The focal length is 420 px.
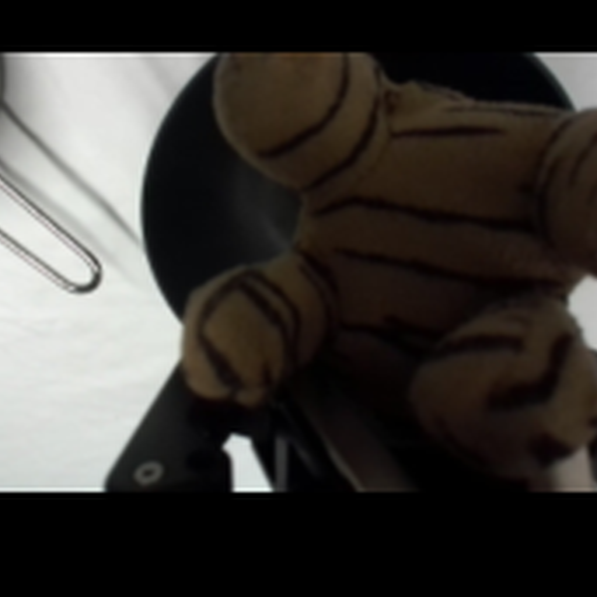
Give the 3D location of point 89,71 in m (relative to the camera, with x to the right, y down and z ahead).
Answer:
(-0.102, -0.111, 0.196)

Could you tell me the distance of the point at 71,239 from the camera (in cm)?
19.7

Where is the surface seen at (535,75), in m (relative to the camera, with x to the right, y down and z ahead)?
(0.081, -0.077, 0.145)

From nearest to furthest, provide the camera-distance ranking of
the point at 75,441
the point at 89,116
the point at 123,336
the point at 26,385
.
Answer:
1. the point at 89,116
2. the point at 123,336
3. the point at 26,385
4. the point at 75,441

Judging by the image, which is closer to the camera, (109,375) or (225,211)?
(225,211)

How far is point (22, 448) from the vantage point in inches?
14.34

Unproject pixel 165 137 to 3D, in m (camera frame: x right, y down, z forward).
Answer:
(-0.049, -0.059, 0.151)

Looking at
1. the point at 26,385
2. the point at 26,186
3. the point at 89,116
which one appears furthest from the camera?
the point at 26,385

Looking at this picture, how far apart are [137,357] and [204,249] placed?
134 millimetres

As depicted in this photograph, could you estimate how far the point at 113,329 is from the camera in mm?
284

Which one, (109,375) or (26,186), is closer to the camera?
(26,186)

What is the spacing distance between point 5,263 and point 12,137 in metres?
0.08

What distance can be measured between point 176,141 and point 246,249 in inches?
3.05

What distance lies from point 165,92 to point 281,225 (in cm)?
8.7

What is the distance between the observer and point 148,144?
214 millimetres

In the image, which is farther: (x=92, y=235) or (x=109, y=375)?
(x=109, y=375)

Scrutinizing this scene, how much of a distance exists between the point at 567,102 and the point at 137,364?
28.3 cm

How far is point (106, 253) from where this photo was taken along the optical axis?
0.825ft

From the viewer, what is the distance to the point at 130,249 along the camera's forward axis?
0.25m

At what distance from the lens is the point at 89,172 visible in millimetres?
224

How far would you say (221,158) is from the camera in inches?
7.59

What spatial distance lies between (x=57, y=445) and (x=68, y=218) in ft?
0.72

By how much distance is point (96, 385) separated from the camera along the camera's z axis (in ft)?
1.03
